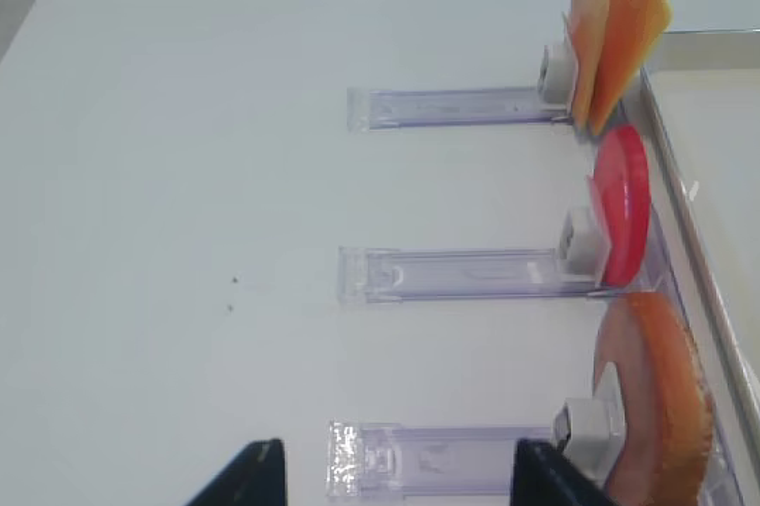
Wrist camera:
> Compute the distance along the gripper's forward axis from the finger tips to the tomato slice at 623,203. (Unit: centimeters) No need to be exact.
23
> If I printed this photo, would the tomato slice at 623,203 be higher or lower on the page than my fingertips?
higher
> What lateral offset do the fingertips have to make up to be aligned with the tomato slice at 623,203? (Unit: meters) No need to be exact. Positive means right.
0.11
